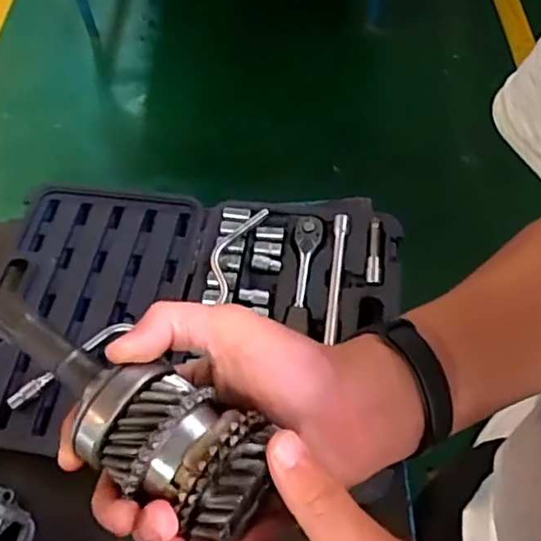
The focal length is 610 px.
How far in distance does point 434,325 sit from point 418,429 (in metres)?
0.068

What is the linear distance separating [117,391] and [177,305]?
1.70 inches

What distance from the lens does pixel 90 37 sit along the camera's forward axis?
6.896ft

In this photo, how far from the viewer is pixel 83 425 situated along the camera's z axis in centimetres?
25.6

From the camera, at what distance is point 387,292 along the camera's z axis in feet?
2.572

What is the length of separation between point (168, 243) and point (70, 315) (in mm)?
163

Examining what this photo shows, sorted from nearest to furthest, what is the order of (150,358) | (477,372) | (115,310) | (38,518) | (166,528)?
(166,528) → (150,358) → (477,372) → (38,518) → (115,310)

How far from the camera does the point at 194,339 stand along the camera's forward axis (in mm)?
268

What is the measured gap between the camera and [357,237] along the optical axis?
2.692 ft

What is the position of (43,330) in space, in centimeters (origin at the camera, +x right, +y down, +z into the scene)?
(-10.5, 2.7, 28.6)

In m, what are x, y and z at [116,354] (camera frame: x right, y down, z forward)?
(-0.064, 0.034, 0.257)

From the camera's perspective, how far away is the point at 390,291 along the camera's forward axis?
78.4 cm

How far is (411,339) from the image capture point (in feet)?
0.990

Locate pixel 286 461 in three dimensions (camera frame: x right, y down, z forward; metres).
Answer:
(0.006, 0.071, 0.235)

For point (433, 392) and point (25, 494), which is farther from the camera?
point (25, 494)

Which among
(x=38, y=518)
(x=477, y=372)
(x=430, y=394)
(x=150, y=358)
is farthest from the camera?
(x=38, y=518)

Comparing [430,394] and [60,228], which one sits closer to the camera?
[430,394]

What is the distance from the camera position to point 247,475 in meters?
0.236

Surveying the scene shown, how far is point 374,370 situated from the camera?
0.918 feet

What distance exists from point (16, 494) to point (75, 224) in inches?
14.38

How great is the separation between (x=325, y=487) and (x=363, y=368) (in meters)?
0.061

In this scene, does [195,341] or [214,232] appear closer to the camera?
[195,341]
